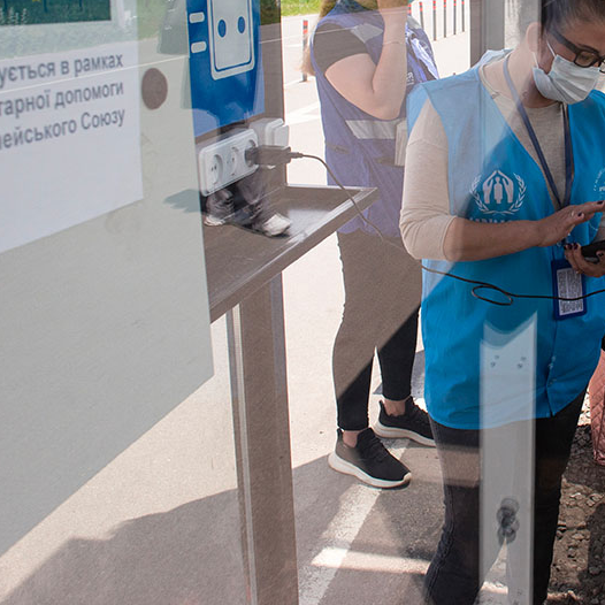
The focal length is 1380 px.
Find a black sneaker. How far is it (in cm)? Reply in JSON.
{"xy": [368, 461], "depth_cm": 347.5}
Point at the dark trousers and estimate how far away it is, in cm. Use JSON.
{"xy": [374, 323], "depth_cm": 344.6}
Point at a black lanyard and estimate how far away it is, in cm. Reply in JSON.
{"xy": [538, 147], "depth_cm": 305.8}
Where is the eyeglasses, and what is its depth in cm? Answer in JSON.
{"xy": [588, 55], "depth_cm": 300.6}
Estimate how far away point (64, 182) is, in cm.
209.6
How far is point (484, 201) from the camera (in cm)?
303.6
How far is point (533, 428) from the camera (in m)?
3.283
